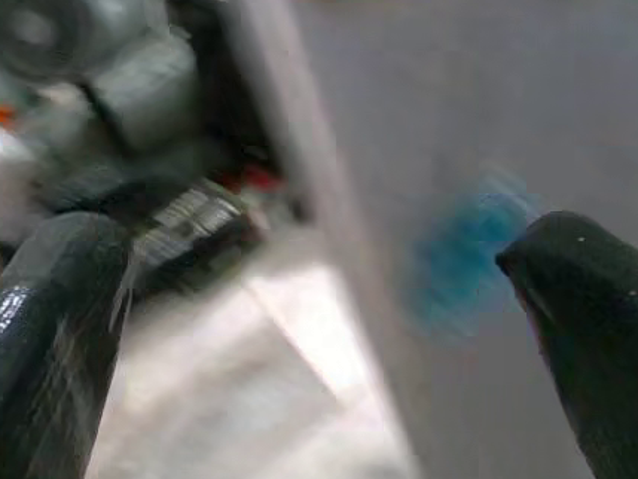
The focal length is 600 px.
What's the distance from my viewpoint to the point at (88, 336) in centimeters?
7.7 cm
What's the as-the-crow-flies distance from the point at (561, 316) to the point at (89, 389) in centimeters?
6.7 cm
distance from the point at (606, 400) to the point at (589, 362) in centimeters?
0.5 cm
